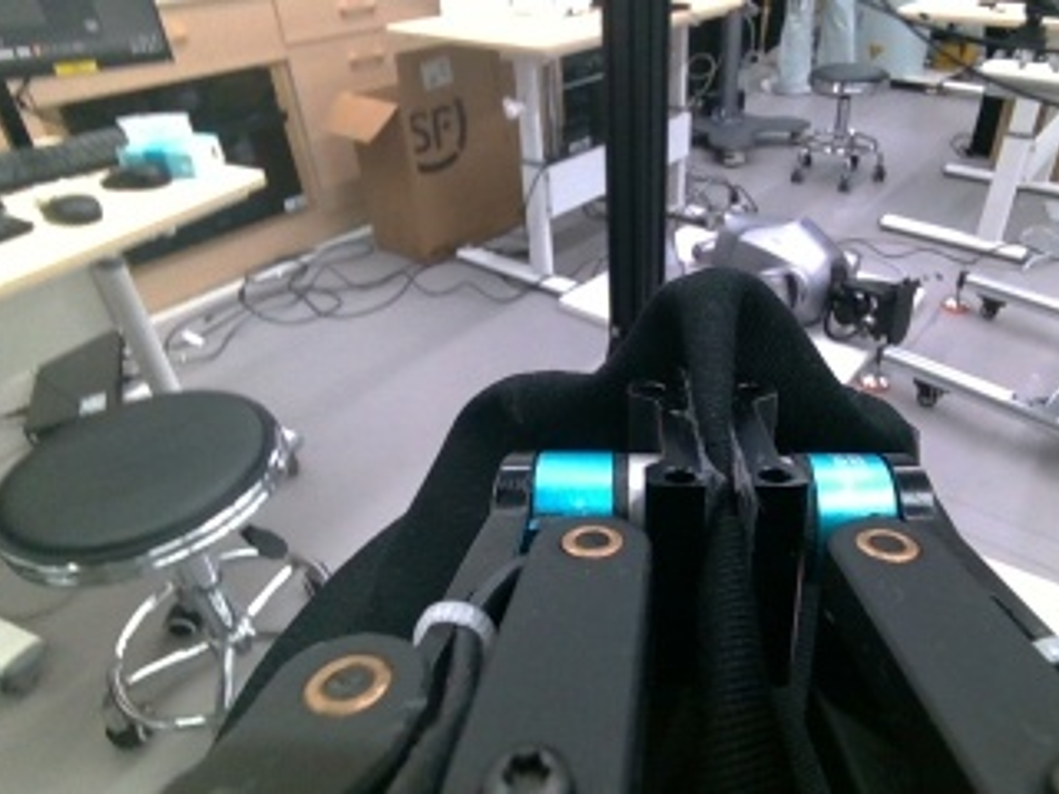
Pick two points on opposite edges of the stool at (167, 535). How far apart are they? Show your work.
True size ≈ 39.4 cm
Edge pixels: (96, 418), (238, 653)
Size in the image = √((238 − 96)² + (653 − 418)²) = 275 px
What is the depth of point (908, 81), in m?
4.07
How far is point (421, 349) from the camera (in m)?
1.93
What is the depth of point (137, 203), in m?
1.14
